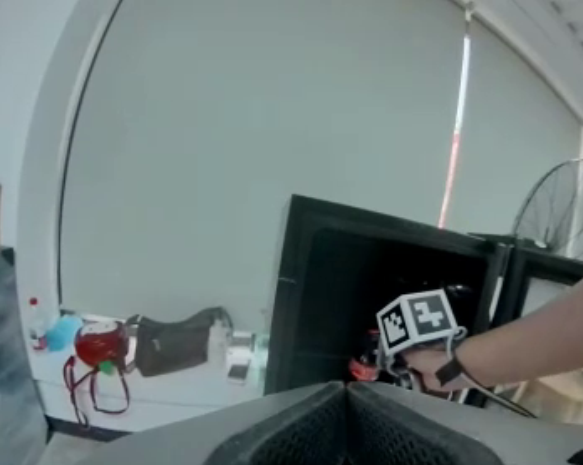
Euclidean the spot at pixel column 273, row 35–the spot at pixel column 406, row 337 (centimetres): 122
camera depth of the spot at pixel column 396, row 154 (centimetres): 112
estimated depth of the spot at pixel column 273, row 35 (centimetres): 97
farther-by the spot at pixel column 235, row 286 vs the spot at pixel column 406, row 337 (centimetres): 77
more distant of the spot at pixel column 168, row 283 / the spot at pixel column 493, row 221: spot at pixel column 493, row 221
